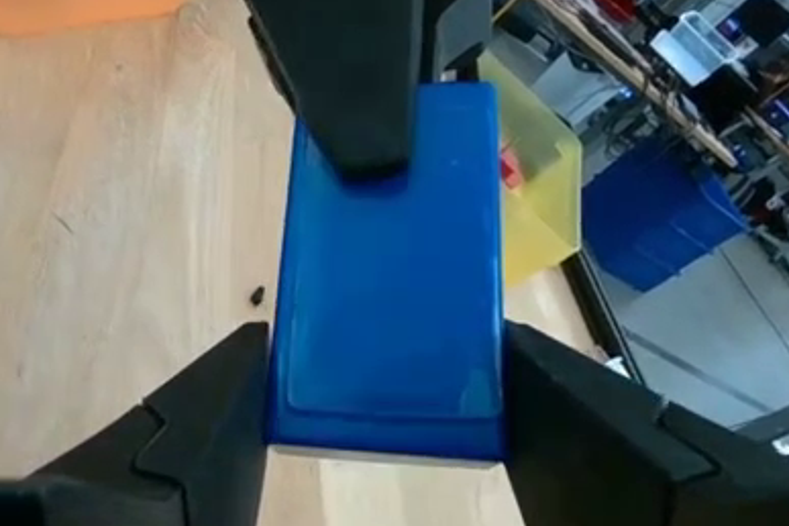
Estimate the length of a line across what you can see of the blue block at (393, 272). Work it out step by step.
Actual size ≈ 3.3 cm
Edges: (282, 272), (500, 272)
Size in pixels = 500 - 282 = 218 px
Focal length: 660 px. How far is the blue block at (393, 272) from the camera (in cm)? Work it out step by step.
Depth = focal length × actual size / size in pixels = 660 × 3.3 / 218 = 10.0 cm
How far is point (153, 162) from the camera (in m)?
0.344
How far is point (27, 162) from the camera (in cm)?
29.1
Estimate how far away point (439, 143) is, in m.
0.111
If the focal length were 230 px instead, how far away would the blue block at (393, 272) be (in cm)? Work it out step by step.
Depth = focal length × actual size / size in pixels = 230 × 3.3 / 218 = 3.5 cm
